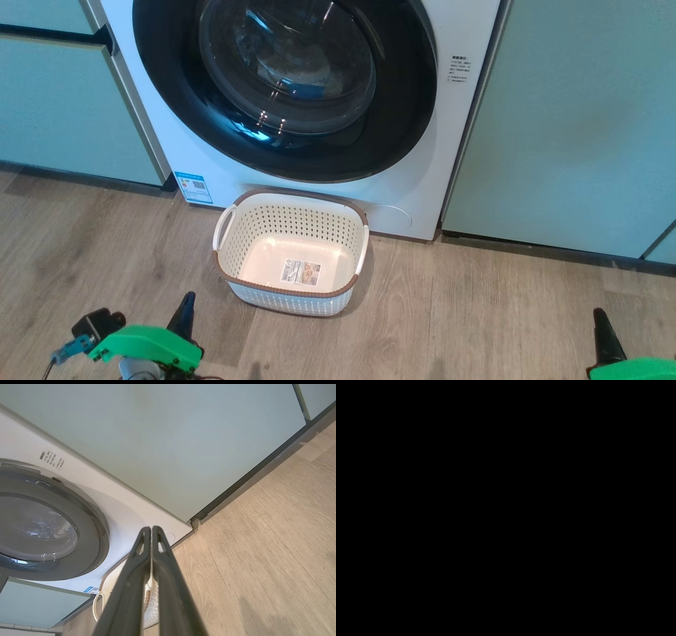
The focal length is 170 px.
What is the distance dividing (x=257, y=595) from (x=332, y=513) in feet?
0.803

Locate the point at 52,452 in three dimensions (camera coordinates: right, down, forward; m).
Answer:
(-0.237, -0.119, 0.328)

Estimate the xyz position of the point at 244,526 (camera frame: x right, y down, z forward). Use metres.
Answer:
(0.220, 0.048, 0.520)

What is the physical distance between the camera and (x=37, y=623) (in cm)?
89.9

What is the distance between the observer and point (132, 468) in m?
0.399

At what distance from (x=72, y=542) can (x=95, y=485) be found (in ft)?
0.795

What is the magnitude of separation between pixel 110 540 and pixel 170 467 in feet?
1.029

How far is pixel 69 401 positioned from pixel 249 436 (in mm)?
395

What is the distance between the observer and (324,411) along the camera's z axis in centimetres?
45.1

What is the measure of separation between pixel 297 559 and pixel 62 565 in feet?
2.194

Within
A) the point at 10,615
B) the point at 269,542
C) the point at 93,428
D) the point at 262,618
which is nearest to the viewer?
the point at 93,428

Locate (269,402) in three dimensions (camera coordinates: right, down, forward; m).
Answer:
(0.221, -0.234, 0.380)

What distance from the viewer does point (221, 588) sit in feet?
1.566

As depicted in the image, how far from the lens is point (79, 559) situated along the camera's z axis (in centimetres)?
53.9

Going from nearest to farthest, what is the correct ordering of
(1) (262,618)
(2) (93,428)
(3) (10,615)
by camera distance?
(2) (93,428) → (1) (262,618) → (3) (10,615)

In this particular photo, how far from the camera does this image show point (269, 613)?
0.381m

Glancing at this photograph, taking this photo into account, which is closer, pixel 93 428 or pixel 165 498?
pixel 93 428

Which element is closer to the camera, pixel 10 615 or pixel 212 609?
pixel 212 609

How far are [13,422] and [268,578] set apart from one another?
624 mm

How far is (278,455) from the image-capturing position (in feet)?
1.621

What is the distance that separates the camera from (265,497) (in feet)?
1.693

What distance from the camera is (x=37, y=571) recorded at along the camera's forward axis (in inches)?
21.33
